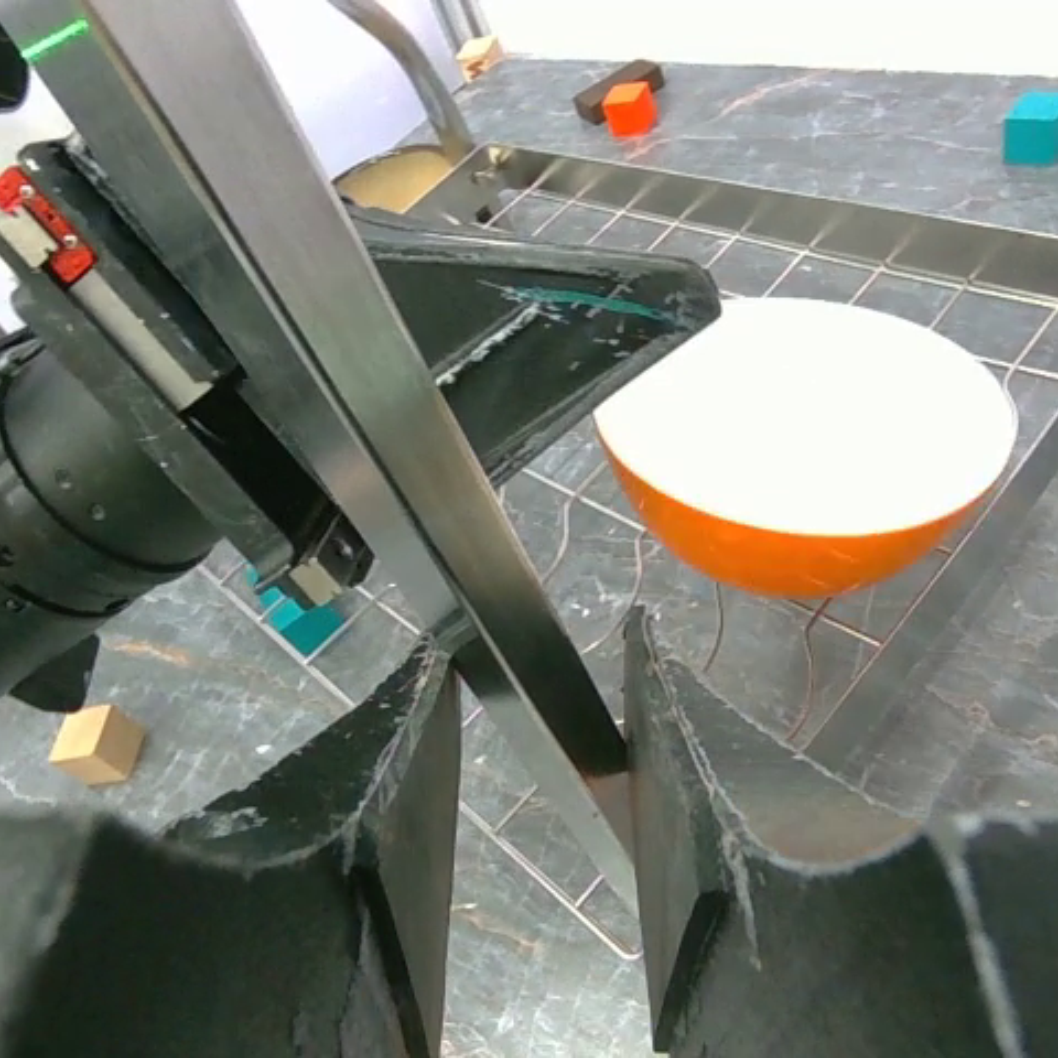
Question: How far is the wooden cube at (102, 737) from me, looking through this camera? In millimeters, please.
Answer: It's 416 millimeters away.

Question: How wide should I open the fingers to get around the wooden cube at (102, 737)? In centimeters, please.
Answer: That'd be about 3.5 centimeters.

